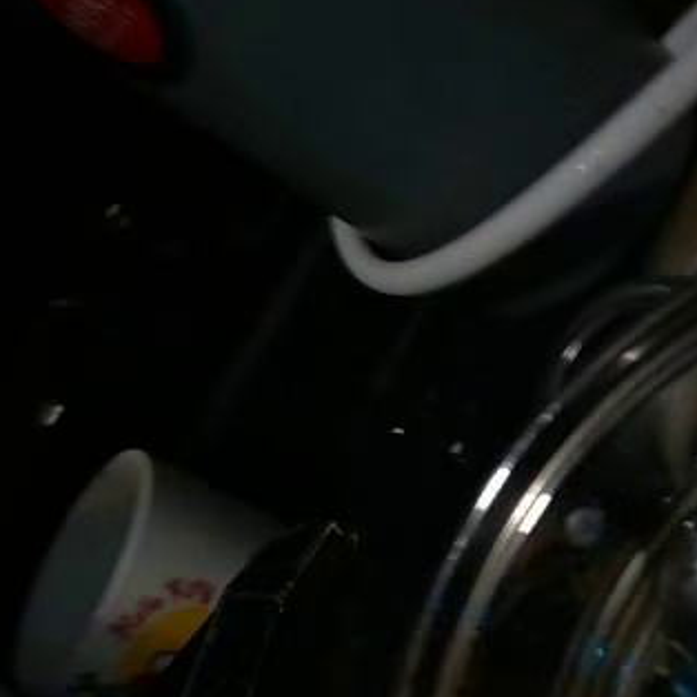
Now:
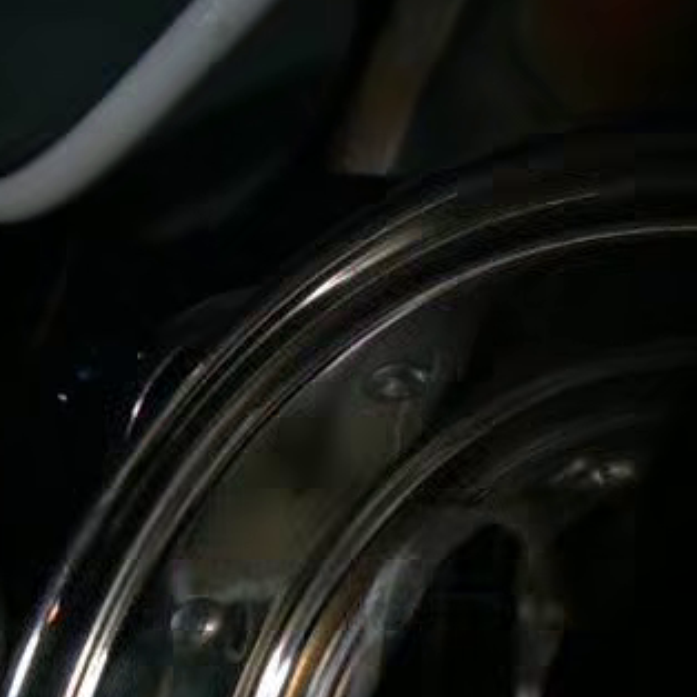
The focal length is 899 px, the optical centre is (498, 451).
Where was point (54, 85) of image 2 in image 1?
[453, 195]
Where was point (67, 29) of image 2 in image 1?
[472, 156]
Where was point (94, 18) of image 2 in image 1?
[493, 149]
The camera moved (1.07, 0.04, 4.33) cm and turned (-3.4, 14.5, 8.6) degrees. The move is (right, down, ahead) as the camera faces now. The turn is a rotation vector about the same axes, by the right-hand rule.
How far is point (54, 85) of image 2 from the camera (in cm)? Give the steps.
In image 1: (453, 195)
Lens distortion: small
Corrected for the turn = (453, 195) rotated by (3.4, -14.5, -8.6) degrees = (169, 149)
Parallax in x = 169 - 54 = 115 px
Pixels from centre = 169 - 498 = -329 px
Depth = (focal length * move right - pixels from centre * move ahead) / parallax = (899 * 1.07 - (-329) * 4.33) / 115 = (961.93 - (-1424.57)) / 115 = 2386.5 / 115 = 20.8 cm
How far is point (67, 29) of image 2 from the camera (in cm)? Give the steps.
In image 1: (472, 156)
Lens distortion: small
Corrected for the turn = (472, 156) rotated by (3.4, -14.5, -8.6) degrees = (183, 105)
Parallax in x = 183 - 67 = 116 px
Pixels from centre = 183 - 498 = -315 px
Depth = (focal length * move right - pixels from centre * move ahead) / parallax = (899 * 1.07 - (-315) * 4.33) / 116 = (961.93 - (-1363.95)) / 116 = 2325.88 / 116 = 20.1 cm
